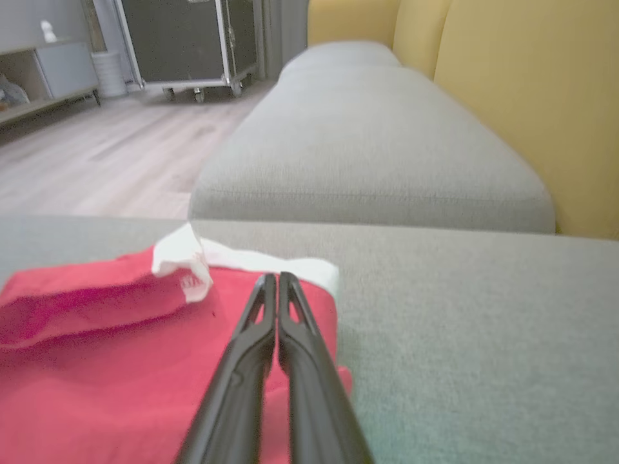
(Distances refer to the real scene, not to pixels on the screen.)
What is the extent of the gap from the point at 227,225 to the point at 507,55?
74.3 cm

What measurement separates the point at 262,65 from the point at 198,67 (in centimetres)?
111.5

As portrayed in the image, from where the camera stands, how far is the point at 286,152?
0.536 m

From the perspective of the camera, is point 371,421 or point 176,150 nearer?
point 371,421

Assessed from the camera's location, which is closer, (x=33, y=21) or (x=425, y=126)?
(x=425, y=126)

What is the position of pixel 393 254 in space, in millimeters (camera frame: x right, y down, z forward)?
(71, 20, 281)

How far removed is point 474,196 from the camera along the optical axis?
18.74 inches

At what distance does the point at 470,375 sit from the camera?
0.578 ft

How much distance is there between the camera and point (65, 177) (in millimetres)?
1342

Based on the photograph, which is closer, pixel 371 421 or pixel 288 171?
pixel 371 421

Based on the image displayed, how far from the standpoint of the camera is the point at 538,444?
146 millimetres

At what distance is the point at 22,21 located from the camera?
6.937 feet

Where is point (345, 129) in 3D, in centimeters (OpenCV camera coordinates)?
(6.4, -18.4, 60.1)

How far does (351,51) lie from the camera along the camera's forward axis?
178.2cm

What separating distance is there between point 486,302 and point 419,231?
111 millimetres

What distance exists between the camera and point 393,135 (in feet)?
1.901

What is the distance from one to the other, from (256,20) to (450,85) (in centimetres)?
259.3

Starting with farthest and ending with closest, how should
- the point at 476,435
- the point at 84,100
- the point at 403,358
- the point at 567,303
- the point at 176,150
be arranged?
the point at 84,100 → the point at 176,150 → the point at 567,303 → the point at 403,358 → the point at 476,435

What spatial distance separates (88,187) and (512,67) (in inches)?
57.03

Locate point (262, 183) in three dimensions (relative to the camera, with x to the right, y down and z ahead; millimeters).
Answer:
(-72, -73, 490)

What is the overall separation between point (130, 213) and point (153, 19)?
1766 millimetres

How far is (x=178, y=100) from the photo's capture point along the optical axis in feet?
8.454

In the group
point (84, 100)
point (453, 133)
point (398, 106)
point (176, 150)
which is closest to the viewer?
point (453, 133)
